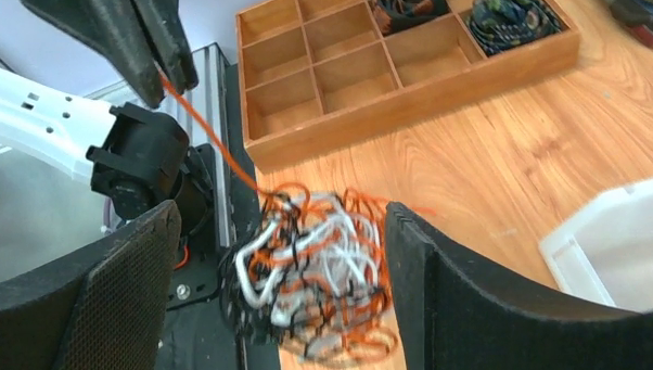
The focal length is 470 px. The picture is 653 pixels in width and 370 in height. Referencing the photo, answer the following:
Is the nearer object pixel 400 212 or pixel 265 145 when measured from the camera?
pixel 400 212

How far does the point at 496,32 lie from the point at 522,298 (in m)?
0.433

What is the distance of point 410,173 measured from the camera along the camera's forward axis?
465 mm

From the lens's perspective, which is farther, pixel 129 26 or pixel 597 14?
pixel 597 14

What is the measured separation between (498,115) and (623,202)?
0.180 meters

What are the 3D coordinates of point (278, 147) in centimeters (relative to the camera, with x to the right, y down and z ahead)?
(-5.1, -4.1, 49.0)

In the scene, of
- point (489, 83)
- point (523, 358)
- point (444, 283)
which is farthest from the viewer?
point (489, 83)

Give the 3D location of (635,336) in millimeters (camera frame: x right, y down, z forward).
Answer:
(28, 14, 45)

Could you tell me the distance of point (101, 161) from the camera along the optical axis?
0.371 m

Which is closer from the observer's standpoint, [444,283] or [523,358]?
[523,358]

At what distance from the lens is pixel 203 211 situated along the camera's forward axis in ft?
1.600

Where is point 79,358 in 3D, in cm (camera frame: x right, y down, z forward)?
(-4.3, 3.0, 8.1)

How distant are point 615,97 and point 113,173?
458 millimetres

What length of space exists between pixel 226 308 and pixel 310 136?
0.189m

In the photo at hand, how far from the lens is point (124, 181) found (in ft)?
1.269

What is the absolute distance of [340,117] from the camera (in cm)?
47.2

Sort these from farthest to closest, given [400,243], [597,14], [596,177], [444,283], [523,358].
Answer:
[597,14]
[596,177]
[400,243]
[444,283]
[523,358]

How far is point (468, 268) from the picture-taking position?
0.307ft

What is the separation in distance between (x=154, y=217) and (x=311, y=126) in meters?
0.360

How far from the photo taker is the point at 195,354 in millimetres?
424

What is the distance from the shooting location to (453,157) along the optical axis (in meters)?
0.460

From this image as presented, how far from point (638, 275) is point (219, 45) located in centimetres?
58.9

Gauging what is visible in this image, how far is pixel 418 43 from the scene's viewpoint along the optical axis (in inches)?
20.46
